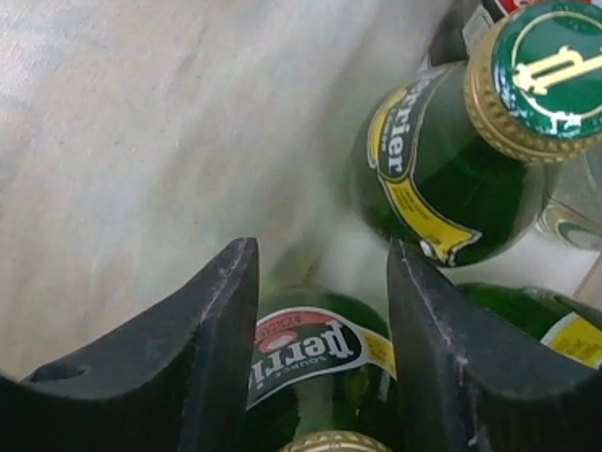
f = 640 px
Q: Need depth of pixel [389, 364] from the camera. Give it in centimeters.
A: 13.4 cm
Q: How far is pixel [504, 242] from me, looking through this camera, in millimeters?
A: 174 mm
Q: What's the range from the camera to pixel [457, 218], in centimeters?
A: 16.2 cm
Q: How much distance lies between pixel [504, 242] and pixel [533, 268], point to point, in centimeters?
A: 11.5 cm
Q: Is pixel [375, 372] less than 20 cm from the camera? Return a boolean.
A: true
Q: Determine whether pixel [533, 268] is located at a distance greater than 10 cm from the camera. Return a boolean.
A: true
